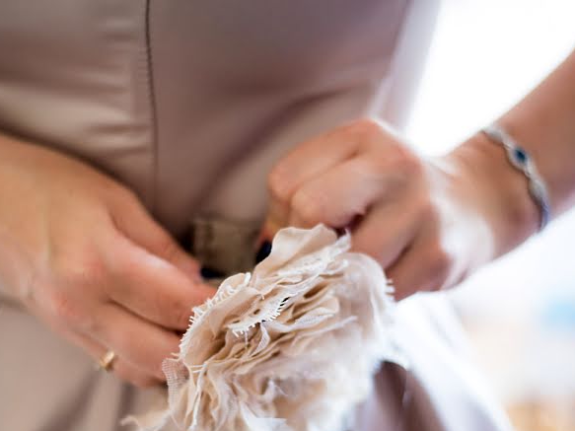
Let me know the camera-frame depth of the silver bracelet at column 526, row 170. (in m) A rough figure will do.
around 0.35 metres
